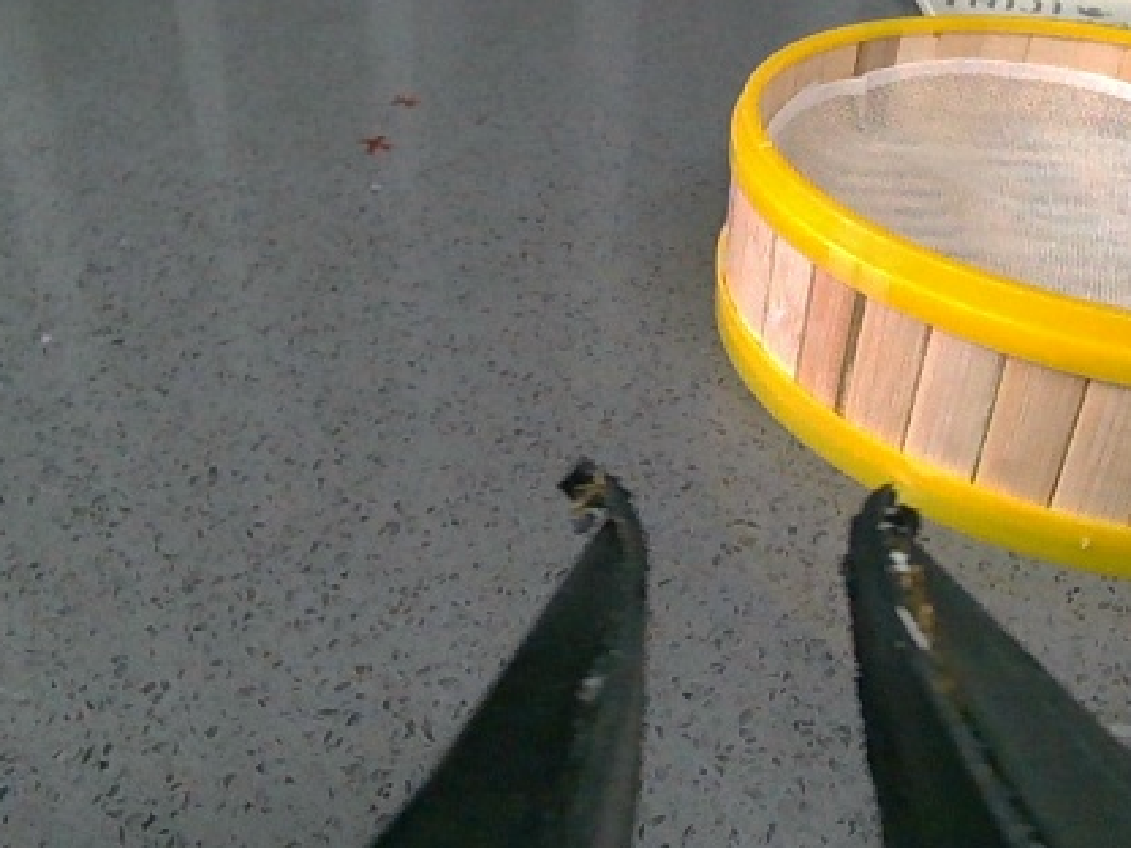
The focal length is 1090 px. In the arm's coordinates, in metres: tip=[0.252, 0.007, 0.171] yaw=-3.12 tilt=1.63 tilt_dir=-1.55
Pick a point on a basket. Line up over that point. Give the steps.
Basket: at (1083, 430)
Going straight down, the gripper lands: below the image
Gap right in the image ≈ 0.090 m
Gap up in the image ≈ 0.118 m
Image right, in the arm's axes = (cos(yaw), sin(yaw)) = (cos(-3.12), sin(-3.12)) = (-1.000, -0.022)
Image up, in the arm's axes = (-sin(yaw), cos(yaw)) = (0.022, -1.000)
Move = gap right × image right + gap up × image up = 0.090 × (-1.000, -0.022) + 0.118 × (0.022, -1.000) = (-0.087, -0.120) m
New position = tip + move = (0.252, 0.007) + (-0.087, -0.120) = (0.165, -0.113) m
Distance to move = √((-0.087)² + (-0.120)²) = 0.148 m
Lined up before the move (within 0.02 m)? 0.148 ≥ 0.02, so no
